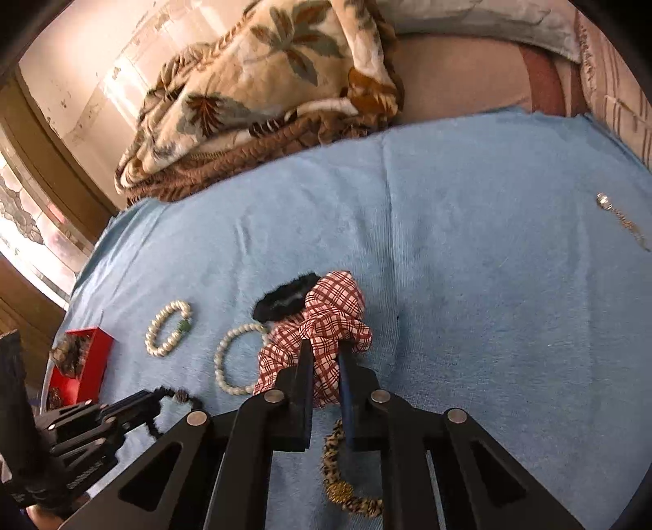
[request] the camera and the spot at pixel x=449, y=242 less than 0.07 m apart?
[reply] no
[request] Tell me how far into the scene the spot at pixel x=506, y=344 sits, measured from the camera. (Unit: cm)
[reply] 11.8 cm
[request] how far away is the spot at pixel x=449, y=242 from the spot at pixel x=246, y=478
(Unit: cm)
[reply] 19.0 cm
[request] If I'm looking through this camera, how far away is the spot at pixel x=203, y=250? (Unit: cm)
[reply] 30.1 cm
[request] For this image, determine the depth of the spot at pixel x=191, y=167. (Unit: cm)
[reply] 42.9 cm
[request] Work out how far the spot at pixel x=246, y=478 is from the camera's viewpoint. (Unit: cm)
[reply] 4.5 cm
